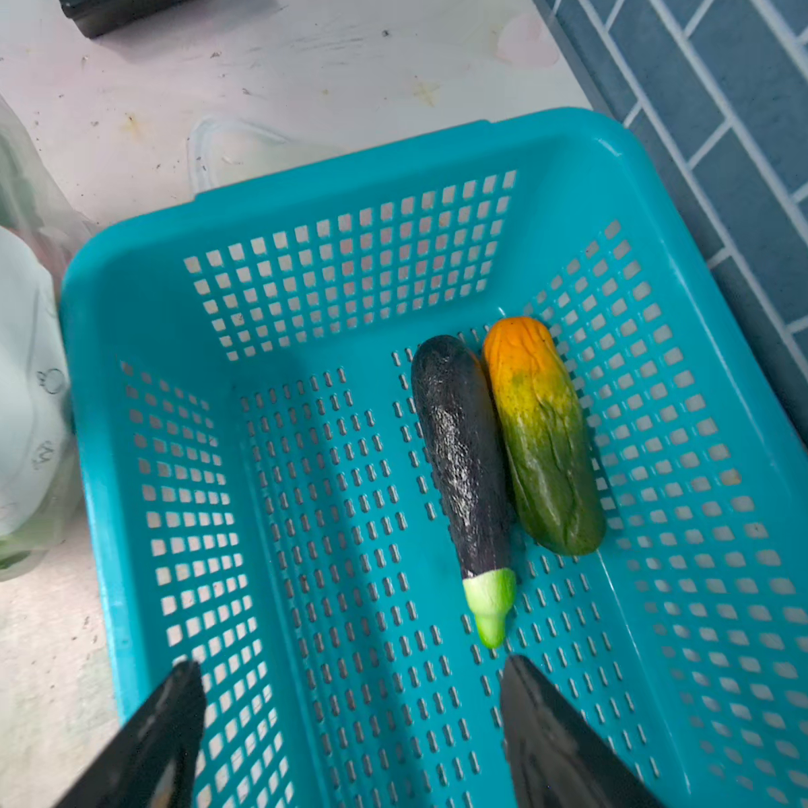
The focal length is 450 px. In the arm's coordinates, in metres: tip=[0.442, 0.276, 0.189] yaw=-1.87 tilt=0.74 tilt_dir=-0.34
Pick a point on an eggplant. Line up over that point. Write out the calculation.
Eggplant: pixel (460, 455)
Going straight down, the gripper lands at: (327, 604)
Offset right in the image ≈ 0.070 m
Offset up in the image ≈ 0.073 m
Image right, in the arm's axes = (cos(yaw), sin(yaw)) = (cos(-1.87), sin(-1.87)) = (-0.295, -0.956)
Image up, in the arm's axes = (-sin(yaw), cos(yaw)) = (0.956, -0.295)
Move = offset right × image right + offset up × image up = 0.070 × (-0.295, -0.956) + 0.073 × (0.956, -0.295) = (0.049, -0.088) m
New position = tip + move = (0.442, 0.276) + (0.049, -0.088) = (0.491, 0.188) m
Distance to move = √(0.049² + (-0.088)²) = 0.101 m
Lined up already (within 0.02 m)? 0.101 ≥ 0.02, so no
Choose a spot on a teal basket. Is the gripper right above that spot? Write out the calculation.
Teal basket: pixel (316, 181)
Going straight down, the gripper lands at: (327, 604)
Offset right in the image ≈ -0.008 m
Offset up in the image ≈ 0.175 m
Image right, in the arm's axes = (cos(yaw), sin(yaw)) = (cos(-1.87), sin(-1.87)) = (-0.295, -0.956)
Image up, in the arm's axes = (-sin(yaw), cos(yaw)) = (0.956, -0.295)
Move = offset right × image right + offset up × image up = -0.008 × (-0.295, -0.956) + 0.175 × (0.956, -0.295) = (0.170, -0.044) m
New position = tip + move = (0.442, 0.276) + (0.170, -0.044) = (0.612, 0.232) m
Distance to move = √(0.170² + (-0.044)²) = 0.176 m
Lined up (within 0.02 m)? 0.176 ≥ 0.02, so no
